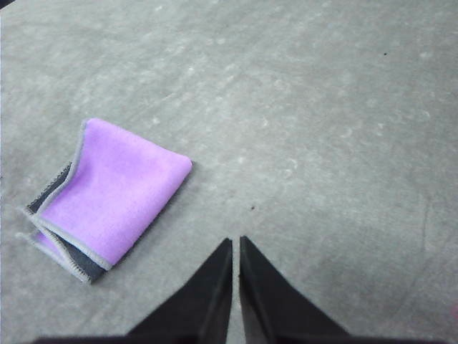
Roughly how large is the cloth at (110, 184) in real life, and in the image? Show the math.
True size ≈ 13.2 cm
Opposite edges: (56, 261), (143, 138)
Size in the image = √((143 - 56)² + (261 - 138)²) = 151 px
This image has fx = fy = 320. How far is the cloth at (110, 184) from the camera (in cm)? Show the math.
Depth = focal length · true size / size in the image = 320 · 13.2 / 151 = 28.0 cm
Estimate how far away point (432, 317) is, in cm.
20.6
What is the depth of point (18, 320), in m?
0.26
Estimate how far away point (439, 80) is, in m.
0.33
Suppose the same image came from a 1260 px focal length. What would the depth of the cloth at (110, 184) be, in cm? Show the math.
Depth = focal length · true size / size in the image = 1260 · 13.2 / 151 = 110.1 cm
